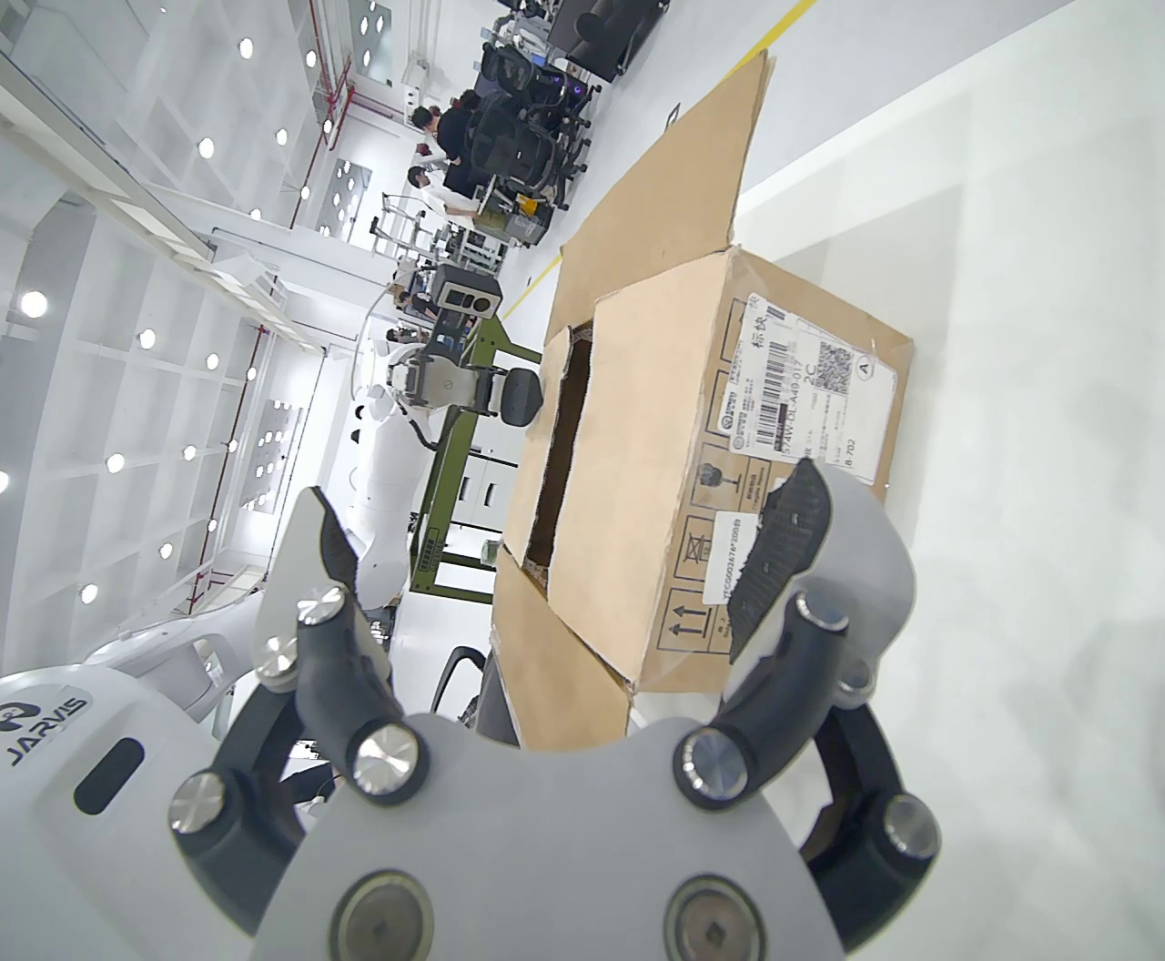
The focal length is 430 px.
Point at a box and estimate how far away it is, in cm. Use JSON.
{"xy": [689, 359], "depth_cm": 22.5}
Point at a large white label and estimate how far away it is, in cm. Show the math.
Position in the image: (803, 391)
Edges: (793, 462), (825, 331)
Size in the image = √((825 − 793)² + (462 − 331)²) = 135 px
Physical size ≈ 7.7 cm
Depth = focal length × physical size / size in the image = 430 × 7.7 / 135 = 24.5 cm
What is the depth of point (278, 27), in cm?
476.3
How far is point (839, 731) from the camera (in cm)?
7.3
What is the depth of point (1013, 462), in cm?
20.9
